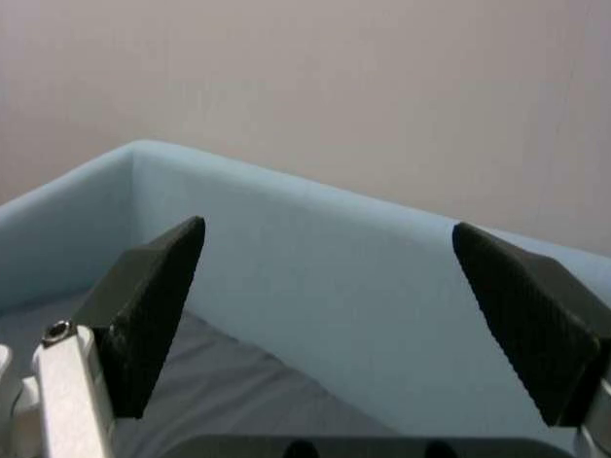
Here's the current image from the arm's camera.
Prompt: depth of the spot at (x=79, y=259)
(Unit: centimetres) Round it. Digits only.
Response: 101

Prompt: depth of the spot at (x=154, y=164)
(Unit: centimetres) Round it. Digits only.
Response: 106

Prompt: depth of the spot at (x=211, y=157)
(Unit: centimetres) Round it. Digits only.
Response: 98

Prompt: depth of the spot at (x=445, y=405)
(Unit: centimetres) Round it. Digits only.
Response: 71

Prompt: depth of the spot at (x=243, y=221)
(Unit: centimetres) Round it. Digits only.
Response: 89

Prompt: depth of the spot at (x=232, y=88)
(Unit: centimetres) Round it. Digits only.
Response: 101

